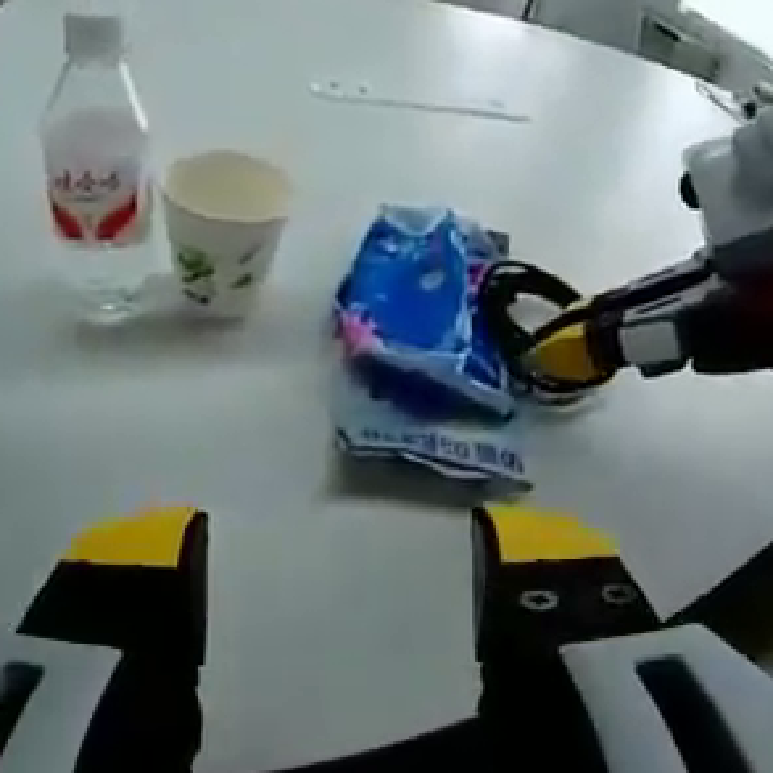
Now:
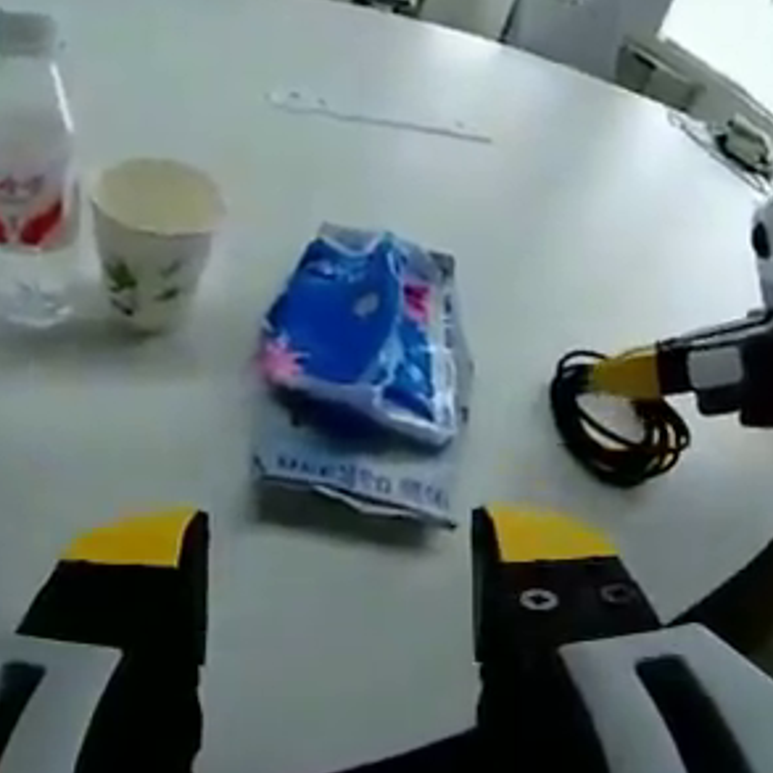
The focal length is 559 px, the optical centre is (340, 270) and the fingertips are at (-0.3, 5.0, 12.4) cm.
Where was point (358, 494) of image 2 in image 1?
[440, 459]
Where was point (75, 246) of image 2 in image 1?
[149, 240]
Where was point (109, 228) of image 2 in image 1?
[183, 219]
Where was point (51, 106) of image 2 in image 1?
[123, 104]
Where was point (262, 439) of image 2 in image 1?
[344, 413]
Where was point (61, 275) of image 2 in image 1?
[136, 269]
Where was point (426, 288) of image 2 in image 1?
[483, 265]
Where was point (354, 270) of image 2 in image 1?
[417, 248]
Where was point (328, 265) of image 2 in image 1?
[392, 243]
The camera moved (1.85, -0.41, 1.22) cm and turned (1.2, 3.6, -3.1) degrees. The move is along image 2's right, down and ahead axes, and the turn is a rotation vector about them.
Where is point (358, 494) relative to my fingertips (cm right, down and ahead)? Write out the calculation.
In image 1: (440, 459)
Lens distortion: too large to triangulate
Depth by eye ≈ 24.1 cm
Right of the camera ≈ 0.8 cm
Down from the camera ≈ 10.2 cm
Offset = (right, down, depth) - fingertips = (0.8, 10.2, 24.1) - (-0.3, 5.0, 12.4) = (1.1, 5.2, 11.7) cm
Between the fingers? no
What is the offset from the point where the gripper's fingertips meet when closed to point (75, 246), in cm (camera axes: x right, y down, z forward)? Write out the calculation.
In image 1: (149, 240)
Lens distortion: too large to triangulate
Depth by eye ≈ 26.3 cm
Right of the camera ≈ -13.6 cm
Down from the camera ≈ -1.2 cm
Offset = (right, down, depth) - fingertips = (-13.6, -1.2, 26.3) - (-0.3, 5.0, 12.4) = (-13.3, -6.2, 13.9) cm
Between the fingers? no
